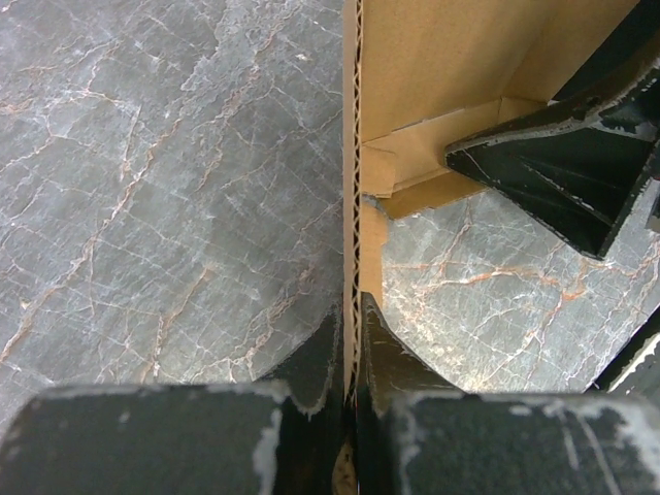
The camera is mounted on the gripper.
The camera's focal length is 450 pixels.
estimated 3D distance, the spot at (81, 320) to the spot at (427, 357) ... 6 in
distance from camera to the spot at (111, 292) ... 8 in
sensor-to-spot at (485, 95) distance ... 8 in
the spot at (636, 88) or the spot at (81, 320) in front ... The spot at (636, 88)
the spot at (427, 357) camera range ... 8 in
